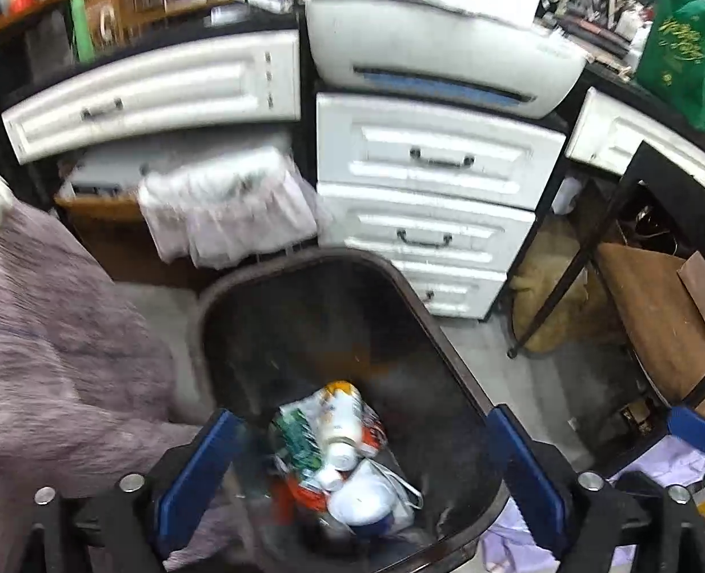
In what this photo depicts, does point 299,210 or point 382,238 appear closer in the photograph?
point 299,210

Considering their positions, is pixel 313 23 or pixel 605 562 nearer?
pixel 605 562

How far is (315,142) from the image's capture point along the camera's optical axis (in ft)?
1.90

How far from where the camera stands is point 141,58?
1.409 feet

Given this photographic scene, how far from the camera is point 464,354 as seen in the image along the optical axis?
900 millimetres

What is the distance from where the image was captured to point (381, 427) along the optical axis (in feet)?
1.63

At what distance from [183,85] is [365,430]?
63.3 centimetres

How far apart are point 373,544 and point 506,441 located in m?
0.41

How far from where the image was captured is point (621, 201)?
0.47 meters

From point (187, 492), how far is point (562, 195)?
3.262 ft

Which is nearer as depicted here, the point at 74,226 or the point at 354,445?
the point at 354,445

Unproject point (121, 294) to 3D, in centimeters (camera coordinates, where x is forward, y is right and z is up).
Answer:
(29.8, -23.3, -0.3)

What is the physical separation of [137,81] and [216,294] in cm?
47.6

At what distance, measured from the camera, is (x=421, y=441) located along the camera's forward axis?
0.38 metres

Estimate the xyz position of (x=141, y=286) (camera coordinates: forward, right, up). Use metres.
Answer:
(0.995, -0.687, 0.013)

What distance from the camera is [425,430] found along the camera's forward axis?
1.183 feet

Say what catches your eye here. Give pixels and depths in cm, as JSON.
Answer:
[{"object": "trash bin", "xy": [418, 350], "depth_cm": 33.0}]

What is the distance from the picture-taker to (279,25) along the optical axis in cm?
41.3
